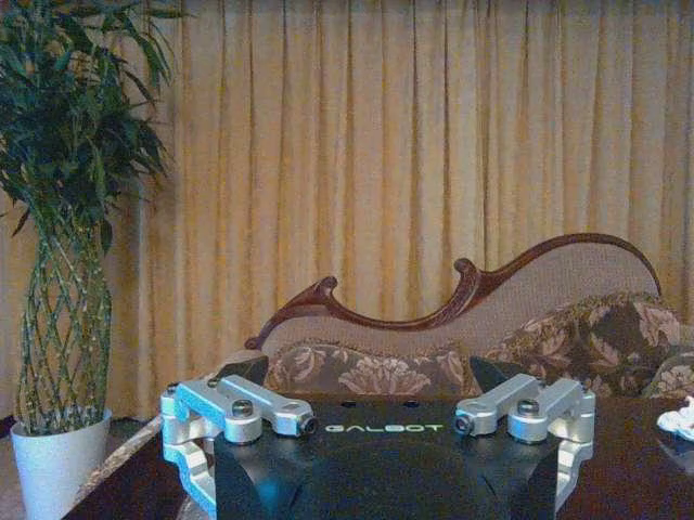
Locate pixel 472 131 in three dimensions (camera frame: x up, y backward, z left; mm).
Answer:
(691, -2198, -636)

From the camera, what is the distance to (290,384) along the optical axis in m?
1.45

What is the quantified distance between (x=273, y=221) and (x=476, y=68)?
1.33 m

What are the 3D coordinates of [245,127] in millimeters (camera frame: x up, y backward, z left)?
(738, -2275, 552)

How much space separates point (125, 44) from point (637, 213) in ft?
9.41

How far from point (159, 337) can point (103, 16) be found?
1575 millimetres

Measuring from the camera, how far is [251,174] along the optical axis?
2.29 meters

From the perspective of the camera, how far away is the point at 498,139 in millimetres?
2254

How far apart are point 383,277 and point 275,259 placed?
58.7 cm

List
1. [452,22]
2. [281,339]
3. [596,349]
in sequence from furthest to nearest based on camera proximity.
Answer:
[452,22] → [281,339] → [596,349]

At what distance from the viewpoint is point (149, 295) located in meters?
2.29

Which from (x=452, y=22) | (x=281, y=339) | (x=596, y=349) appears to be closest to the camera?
(x=596, y=349)

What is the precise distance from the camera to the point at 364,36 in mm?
2243

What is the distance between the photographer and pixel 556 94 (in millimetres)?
2254

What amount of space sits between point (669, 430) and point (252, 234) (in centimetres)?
207.5

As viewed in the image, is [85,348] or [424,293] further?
[424,293]

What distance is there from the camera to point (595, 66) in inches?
88.46

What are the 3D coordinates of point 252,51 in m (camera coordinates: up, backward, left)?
(1.140, -2.260, 0.515)

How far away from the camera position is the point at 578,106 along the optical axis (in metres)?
2.25

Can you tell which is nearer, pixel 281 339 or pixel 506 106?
pixel 281 339

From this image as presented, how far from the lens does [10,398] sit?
224.5 cm

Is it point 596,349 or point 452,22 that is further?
point 452,22

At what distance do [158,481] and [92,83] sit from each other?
1852mm
